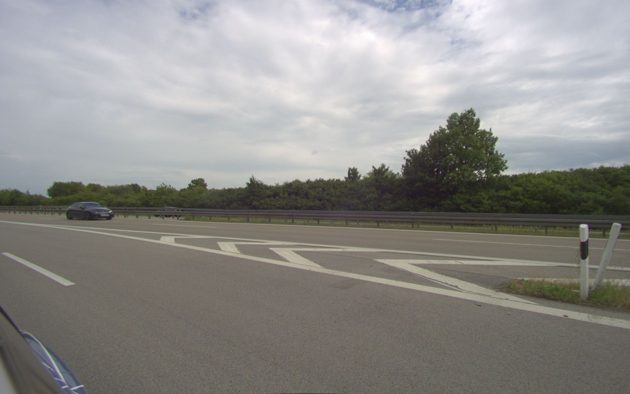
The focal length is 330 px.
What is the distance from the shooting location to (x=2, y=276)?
257 inches

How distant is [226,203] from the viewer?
166ft

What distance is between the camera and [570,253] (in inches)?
357

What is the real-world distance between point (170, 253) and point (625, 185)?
37450mm

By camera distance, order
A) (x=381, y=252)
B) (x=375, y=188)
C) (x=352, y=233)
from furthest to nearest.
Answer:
1. (x=375, y=188)
2. (x=352, y=233)
3. (x=381, y=252)

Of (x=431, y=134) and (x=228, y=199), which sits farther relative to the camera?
(x=228, y=199)

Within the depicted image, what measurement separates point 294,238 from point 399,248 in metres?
4.74

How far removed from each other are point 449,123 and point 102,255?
3613cm

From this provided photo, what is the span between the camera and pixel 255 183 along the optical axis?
49722 millimetres

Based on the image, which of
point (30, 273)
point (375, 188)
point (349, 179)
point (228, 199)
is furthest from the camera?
point (228, 199)

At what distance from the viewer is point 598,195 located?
2789 cm

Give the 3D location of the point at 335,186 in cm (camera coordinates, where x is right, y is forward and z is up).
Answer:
(352, 4549, 129)

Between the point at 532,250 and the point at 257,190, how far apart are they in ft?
138

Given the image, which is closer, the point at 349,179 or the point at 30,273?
the point at 30,273

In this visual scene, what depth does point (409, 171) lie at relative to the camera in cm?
3716

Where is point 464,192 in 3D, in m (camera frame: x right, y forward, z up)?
(16.33, 34.65, 0.36)

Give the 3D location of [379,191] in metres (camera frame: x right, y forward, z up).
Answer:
(8.61, 40.59, 0.47)

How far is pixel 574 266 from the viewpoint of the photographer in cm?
714

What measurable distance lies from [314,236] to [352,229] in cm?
470

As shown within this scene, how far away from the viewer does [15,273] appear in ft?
22.4

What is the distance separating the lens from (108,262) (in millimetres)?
8066

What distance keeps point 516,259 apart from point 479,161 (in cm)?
3016

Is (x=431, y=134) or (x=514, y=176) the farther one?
(x=431, y=134)
